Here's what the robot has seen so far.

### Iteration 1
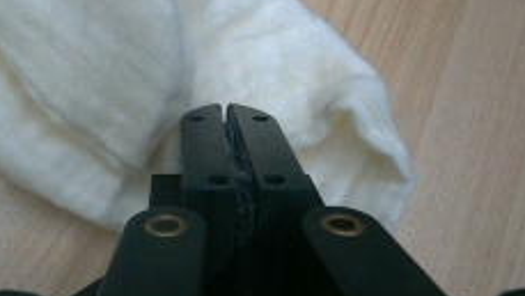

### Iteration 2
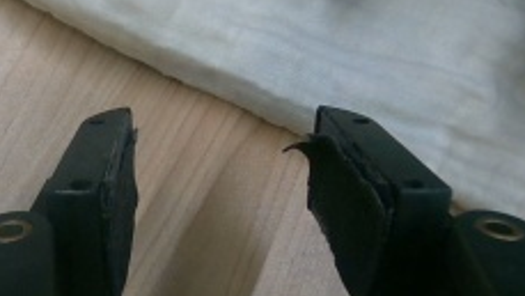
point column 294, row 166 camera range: 13.5 cm
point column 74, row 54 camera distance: 12.9 cm
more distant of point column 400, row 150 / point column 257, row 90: Point column 257, row 90
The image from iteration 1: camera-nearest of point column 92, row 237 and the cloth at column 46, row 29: The cloth at column 46, row 29
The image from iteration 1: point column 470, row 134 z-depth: 13.8 cm
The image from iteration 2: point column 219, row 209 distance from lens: 12.5 cm
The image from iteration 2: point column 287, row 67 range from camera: 13.5 cm
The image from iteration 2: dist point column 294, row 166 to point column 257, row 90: 2.2 cm
